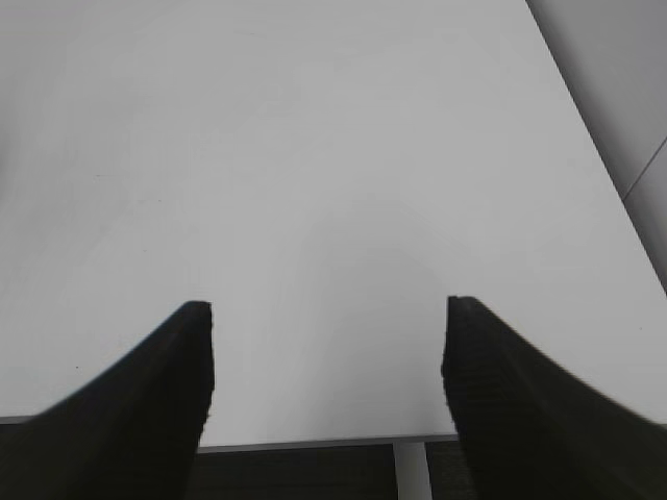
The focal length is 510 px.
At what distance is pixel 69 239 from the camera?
16.09 inches

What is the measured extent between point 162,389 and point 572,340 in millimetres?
327

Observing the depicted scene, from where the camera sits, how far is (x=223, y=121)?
48.1cm

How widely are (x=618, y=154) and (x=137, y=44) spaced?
498 millimetres

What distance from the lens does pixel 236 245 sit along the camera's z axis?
15.82 inches

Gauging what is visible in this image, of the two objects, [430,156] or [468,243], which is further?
[430,156]

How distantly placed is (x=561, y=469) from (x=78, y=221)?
0.427 m

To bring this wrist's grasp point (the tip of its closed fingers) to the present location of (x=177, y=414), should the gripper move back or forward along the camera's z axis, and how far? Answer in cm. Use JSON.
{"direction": "back", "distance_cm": 2.5}

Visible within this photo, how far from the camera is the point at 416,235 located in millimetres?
402

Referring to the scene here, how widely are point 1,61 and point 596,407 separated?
2.087 feet

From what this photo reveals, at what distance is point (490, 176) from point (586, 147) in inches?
3.74

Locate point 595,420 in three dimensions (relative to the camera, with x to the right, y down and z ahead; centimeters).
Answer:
(3.6, 2.6, 7.2)

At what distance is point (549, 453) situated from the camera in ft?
0.228

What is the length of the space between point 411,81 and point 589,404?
18.35 inches

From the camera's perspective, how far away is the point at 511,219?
1.343 feet

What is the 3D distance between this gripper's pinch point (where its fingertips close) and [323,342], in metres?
0.238

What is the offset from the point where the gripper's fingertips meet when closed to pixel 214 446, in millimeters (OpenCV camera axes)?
(-74, 108, 197)

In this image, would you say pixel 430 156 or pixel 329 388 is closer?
pixel 329 388

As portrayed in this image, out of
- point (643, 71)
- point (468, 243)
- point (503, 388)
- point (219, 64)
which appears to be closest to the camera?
point (503, 388)

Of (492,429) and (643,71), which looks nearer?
(492,429)

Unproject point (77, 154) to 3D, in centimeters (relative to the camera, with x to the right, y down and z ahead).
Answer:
(-23.1, -6.8, 46.0)

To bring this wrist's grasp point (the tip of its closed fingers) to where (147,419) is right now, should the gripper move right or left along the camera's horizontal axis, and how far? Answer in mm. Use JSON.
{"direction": "left", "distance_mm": 29}

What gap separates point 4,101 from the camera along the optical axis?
0.502 m

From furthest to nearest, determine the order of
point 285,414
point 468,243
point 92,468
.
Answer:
point 468,243
point 285,414
point 92,468

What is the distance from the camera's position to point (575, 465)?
62 mm

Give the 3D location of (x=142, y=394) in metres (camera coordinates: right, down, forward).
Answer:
(-0.030, 0.025, 0.080)

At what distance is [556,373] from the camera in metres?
0.086
